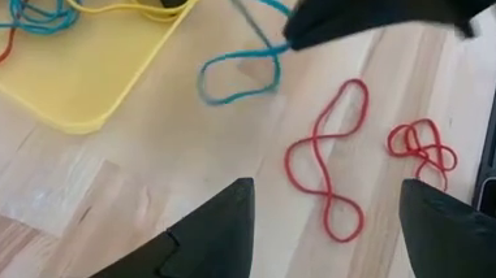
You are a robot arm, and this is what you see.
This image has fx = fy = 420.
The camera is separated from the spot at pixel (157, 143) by 27.4 centimeters.
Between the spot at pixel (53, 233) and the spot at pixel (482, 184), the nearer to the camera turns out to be the spot at pixel (53, 233).
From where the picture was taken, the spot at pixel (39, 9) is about 26.2 centimeters away.
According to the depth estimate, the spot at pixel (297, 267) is 29.1 centimeters from the camera.
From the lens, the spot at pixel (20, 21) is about 25.7 centimeters away.
